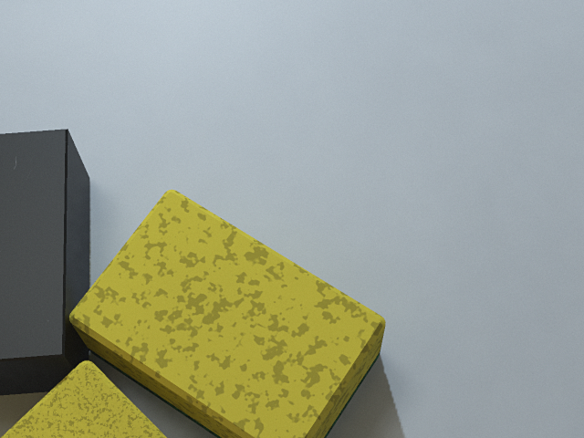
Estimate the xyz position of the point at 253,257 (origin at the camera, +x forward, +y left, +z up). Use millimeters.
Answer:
(376, 14, -14)

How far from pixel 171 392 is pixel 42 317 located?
2.04 inches

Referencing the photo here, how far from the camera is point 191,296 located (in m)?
0.370

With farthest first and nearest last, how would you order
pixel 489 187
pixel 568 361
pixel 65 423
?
pixel 489 187, pixel 568 361, pixel 65 423

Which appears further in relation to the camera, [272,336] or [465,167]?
[465,167]

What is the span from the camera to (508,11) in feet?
1.519

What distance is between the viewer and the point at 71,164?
39.6 centimetres

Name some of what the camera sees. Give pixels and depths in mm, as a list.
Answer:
- sponge [227, 328]: 365 mm

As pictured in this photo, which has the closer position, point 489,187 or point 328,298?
point 328,298

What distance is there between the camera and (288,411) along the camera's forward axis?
353 millimetres

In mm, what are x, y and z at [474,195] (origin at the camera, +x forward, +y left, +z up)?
(427, -75, 9)

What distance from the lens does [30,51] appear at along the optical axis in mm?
459

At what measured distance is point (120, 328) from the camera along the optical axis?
366mm

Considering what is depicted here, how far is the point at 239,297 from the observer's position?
1.213 feet

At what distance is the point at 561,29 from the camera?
0.459 meters

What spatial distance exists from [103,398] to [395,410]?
10.9cm

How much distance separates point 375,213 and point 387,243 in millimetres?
14

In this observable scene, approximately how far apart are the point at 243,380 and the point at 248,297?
0.030 metres
